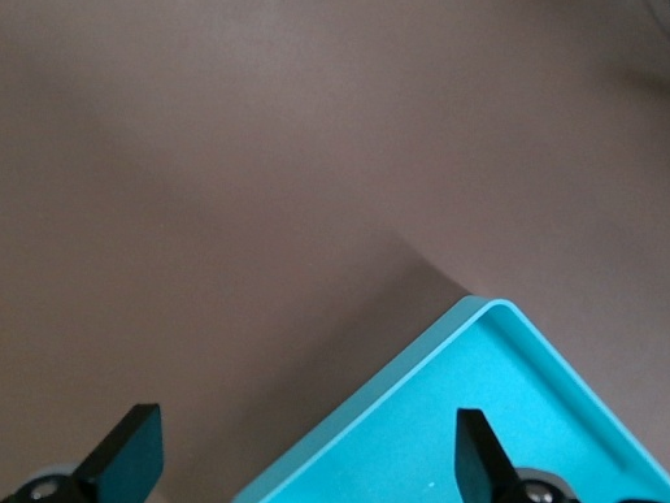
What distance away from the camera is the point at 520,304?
1.506ft

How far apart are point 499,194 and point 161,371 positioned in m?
0.353

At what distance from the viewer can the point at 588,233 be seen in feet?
1.486

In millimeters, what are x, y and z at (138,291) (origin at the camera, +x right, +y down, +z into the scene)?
(-183, 37, 473)

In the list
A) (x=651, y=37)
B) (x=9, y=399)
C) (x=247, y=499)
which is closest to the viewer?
(x=247, y=499)

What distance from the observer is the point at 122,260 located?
0.472 metres

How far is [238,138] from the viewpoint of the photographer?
46.2cm

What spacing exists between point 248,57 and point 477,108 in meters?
0.215

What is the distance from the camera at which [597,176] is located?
45.0 cm

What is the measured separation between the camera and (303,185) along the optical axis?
462 millimetres

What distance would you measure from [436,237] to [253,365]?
0.678 feet

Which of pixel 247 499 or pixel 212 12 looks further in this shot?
pixel 212 12

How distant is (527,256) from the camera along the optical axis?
456mm

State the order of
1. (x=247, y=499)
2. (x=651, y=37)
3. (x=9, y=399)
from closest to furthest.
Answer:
(x=247, y=499) < (x=651, y=37) < (x=9, y=399)

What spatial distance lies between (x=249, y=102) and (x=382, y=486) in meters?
0.377

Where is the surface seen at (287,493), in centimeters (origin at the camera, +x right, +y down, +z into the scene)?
(-4.4, 22.6, 47.6)

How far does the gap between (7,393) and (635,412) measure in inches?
23.20

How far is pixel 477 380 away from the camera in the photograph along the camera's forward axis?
46.2cm

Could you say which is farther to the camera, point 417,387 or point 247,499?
point 417,387

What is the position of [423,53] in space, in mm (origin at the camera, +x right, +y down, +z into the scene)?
(81, -181, 452)

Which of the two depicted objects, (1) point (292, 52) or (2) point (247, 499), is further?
(1) point (292, 52)

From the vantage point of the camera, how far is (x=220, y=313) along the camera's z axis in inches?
18.52

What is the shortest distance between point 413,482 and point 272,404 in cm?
15.0
